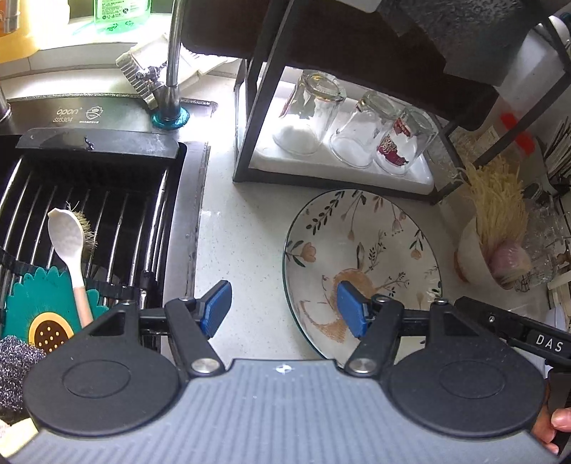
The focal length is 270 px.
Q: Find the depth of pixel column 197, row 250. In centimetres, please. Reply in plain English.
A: In camera coordinates, pixel column 197, row 250 has a depth of 21.9 centimeters.
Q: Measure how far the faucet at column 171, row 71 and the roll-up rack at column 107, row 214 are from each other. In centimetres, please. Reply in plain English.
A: The faucet at column 171, row 71 and the roll-up rack at column 107, row 214 are 18.4 centimeters apart.
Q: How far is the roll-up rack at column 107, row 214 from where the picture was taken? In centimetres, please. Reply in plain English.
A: The camera is separated from the roll-up rack at column 107, row 214 by 27.5 centimeters.
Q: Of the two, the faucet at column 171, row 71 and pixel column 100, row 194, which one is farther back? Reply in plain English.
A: Given the faucet at column 171, row 71 and pixel column 100, row 194, the farther one from the lens is pixel column 100, row 194.
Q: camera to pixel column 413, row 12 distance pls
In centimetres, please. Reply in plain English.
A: The camera is separated from pixel column 413, row 12 by 12.3 centimeters.
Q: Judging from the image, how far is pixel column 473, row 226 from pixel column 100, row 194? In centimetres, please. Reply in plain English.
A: A straight line from pixel column 473, row 226 to pixel column 100, row 194 would be 45.6 centimeters long.
